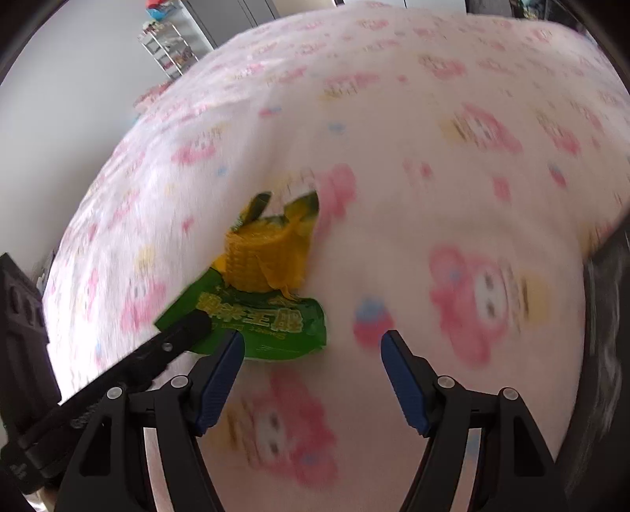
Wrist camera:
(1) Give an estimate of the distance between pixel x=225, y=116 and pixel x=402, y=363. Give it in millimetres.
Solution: Around 402 millimeters
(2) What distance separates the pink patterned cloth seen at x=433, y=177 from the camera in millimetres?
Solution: Around 178 millimeters
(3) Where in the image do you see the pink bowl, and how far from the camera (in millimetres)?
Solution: I'd need a view that shows the pink bowl, and this one doesn't.
